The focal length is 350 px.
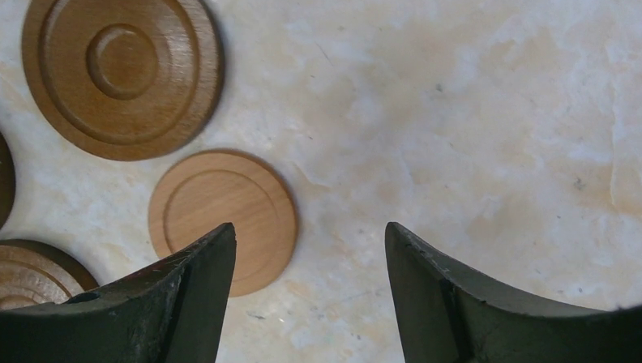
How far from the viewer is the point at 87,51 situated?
0.191 meters

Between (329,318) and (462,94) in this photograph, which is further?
(329,318)

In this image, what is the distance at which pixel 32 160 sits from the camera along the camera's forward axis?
210 millimetres

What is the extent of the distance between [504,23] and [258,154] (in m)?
0.154

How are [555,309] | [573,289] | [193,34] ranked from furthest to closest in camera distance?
[573,289]
[193,34]
[555,309]

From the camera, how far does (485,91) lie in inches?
7.69

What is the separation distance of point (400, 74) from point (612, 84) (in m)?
0.117

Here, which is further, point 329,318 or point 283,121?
point 329,318

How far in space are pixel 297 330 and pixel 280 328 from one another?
0.010 meters

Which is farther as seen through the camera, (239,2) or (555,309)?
(239,2)

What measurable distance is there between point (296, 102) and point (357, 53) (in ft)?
0.142

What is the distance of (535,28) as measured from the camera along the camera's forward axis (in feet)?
0.620

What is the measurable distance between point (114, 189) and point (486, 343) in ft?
0.710

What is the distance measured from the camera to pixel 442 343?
83mm

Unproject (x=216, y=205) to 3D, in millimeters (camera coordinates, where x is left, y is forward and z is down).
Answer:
(62, 205, 14)

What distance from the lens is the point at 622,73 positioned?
0.628 feet

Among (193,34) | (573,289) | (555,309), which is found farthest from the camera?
(573,289)

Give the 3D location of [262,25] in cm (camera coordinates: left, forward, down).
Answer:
(3.2, 19.3, -8.6)

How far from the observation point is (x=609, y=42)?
0.189 metres

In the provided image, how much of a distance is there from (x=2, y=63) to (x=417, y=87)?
239mm

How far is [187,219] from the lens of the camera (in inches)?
8.14

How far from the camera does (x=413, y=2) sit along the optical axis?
0.188 meters

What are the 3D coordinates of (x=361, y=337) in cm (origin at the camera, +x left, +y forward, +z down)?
(-2.6, 22.4, 10.0)
